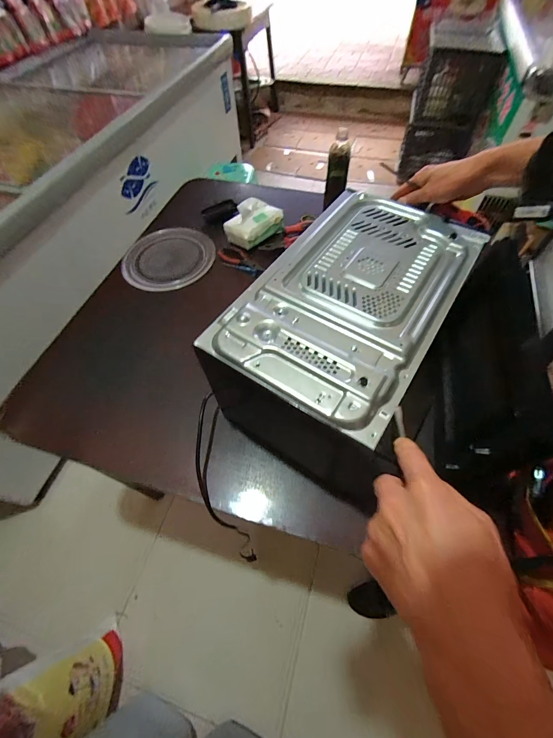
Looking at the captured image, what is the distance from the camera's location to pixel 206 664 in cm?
104.0

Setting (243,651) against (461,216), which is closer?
(461,216)

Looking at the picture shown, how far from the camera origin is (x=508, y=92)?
1512mm

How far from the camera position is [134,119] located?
4.494ft

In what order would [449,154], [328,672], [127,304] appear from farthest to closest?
[449,154] → [328,672] → [127,304]

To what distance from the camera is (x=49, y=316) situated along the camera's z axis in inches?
48.21

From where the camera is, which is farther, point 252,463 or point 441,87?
point 441,87

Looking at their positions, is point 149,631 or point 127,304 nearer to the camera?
point 127,304

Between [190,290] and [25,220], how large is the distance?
78.8 cm

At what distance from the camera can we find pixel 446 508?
8.26 inches

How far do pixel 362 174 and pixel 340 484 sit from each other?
244.7 centimetres

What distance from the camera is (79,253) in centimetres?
128.5

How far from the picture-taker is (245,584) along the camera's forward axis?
124.3 centimetres

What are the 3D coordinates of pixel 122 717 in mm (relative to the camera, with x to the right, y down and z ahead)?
(-419, 945, 848)

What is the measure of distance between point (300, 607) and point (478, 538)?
4.209 feet

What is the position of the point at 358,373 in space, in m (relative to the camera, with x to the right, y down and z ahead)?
(0.095, 0.006, 0.361)

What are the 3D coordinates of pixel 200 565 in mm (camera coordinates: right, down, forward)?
(-306, 790, 1255)

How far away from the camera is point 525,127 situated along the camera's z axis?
4.520ft

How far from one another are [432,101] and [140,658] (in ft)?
9.856

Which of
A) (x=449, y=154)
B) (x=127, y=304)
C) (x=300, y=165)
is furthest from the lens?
(x=300, y=165)

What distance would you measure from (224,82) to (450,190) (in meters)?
1.992

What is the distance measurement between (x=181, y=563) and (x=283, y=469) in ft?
3.226

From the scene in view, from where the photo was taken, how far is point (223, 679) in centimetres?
101.5
